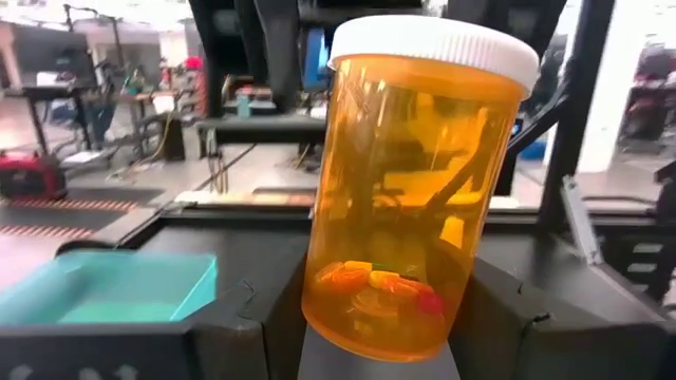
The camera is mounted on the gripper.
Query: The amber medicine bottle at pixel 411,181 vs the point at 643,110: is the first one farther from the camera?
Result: nope
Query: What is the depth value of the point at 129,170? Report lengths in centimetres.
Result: 370.0 centimetres
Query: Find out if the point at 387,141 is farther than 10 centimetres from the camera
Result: nope
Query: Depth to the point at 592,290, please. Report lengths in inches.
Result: 17.6 inches
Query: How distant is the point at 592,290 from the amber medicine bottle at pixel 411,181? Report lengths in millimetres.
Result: 512 millimetres
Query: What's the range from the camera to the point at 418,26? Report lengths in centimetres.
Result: 6.0 centimetres
